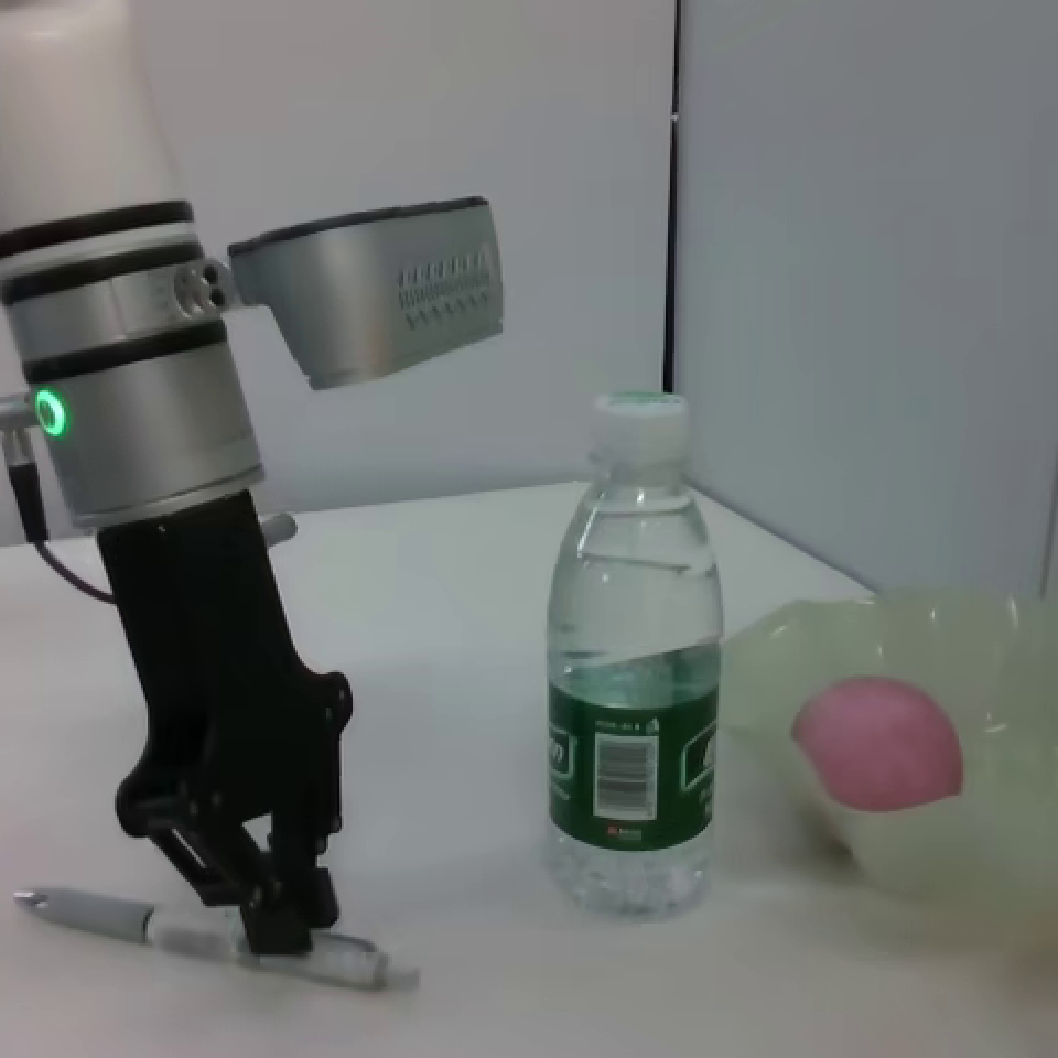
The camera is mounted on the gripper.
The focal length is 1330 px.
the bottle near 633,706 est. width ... 5.9 cm
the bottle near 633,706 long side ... 18.2 cm
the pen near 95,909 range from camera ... 45.9 cm
